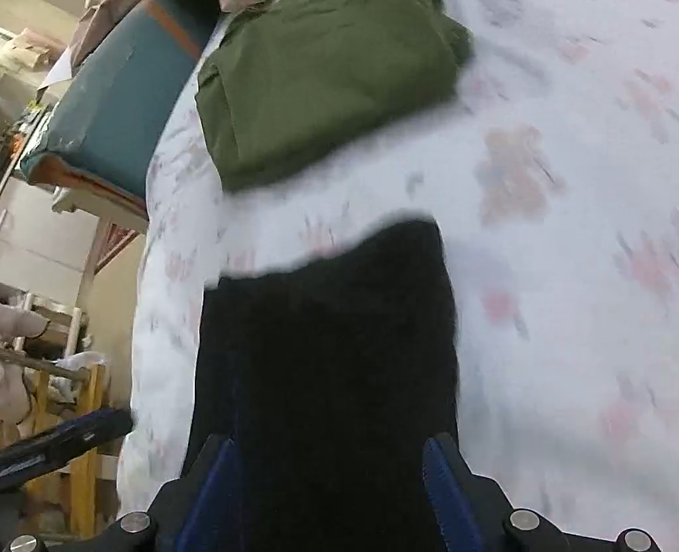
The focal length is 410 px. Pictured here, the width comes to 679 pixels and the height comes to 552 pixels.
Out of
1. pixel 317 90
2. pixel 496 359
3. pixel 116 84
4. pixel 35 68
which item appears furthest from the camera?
pixel 35 68

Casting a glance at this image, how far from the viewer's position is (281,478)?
0.192m

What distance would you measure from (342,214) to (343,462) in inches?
7.03

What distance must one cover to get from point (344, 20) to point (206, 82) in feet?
0.522

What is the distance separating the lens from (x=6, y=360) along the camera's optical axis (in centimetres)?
108.5

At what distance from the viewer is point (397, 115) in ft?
1.001

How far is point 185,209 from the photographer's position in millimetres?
461

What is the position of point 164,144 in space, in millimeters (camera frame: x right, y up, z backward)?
(-252, 202, -540)

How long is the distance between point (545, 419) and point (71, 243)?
272.7 centimetres

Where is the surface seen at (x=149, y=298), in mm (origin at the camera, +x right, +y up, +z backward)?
(-218, -19, -429)

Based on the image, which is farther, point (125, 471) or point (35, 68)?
point (35, 68)

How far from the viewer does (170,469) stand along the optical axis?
0.299 meters

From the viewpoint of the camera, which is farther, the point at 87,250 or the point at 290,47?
the point at 87,250

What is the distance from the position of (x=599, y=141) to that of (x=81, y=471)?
171.7cm

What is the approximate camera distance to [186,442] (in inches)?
11.80

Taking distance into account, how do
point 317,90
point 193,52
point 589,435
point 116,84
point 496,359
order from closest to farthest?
point 589,435
point 496,359
point 317,90
point 116,84
point 193,52

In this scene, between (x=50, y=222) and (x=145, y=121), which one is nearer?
(x=145, y=121)

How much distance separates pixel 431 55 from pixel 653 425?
262mm

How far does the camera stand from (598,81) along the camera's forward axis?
0.201 metres

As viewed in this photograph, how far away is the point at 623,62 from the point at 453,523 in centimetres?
28.3

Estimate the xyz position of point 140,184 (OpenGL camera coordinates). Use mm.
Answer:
(-286, 143, -533)

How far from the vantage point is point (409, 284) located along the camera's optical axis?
8.44 inches

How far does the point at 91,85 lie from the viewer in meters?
0.494
